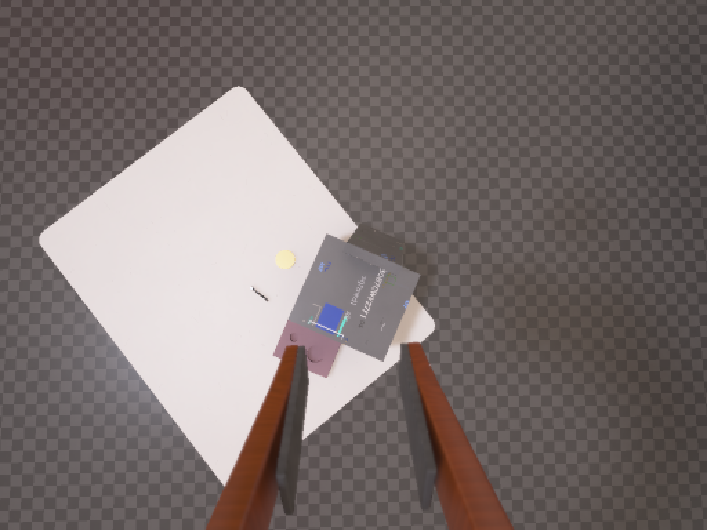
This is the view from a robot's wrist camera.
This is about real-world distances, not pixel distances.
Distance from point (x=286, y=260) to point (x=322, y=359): 12 cm
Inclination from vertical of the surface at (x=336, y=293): 90 degrees
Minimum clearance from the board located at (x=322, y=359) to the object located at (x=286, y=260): 6 cm
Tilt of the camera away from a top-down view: 4 degrees
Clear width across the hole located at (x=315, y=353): 2 cm
